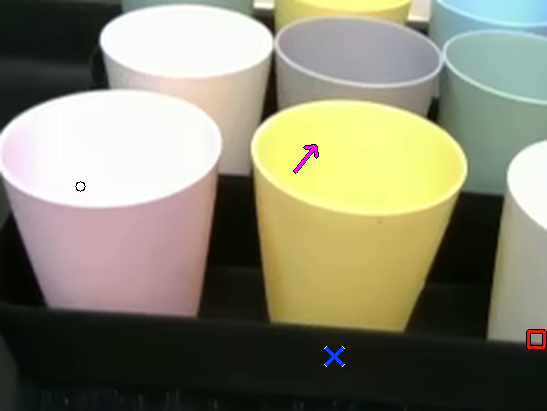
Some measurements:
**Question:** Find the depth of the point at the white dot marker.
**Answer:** Around 11.8 inches.

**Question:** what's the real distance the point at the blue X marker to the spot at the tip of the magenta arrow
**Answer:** Around 3.3 inches.

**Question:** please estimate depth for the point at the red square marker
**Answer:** Around 10.7 inches.

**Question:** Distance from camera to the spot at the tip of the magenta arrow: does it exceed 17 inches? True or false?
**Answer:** False.

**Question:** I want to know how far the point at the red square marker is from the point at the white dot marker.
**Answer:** Around 7.2 inches.

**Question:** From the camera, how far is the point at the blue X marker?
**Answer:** Around 10.7 inches.

